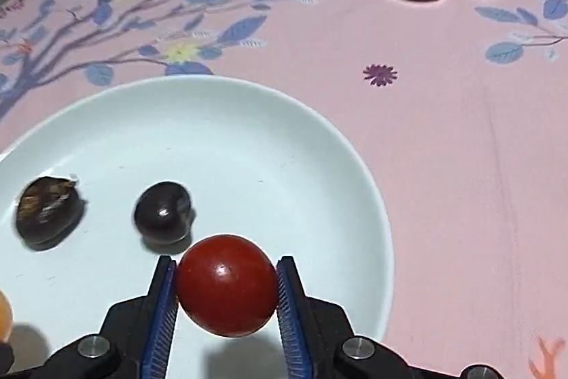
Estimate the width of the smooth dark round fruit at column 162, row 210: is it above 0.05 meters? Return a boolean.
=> False
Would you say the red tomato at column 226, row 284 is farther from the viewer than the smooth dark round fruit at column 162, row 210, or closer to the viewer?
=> Closer.
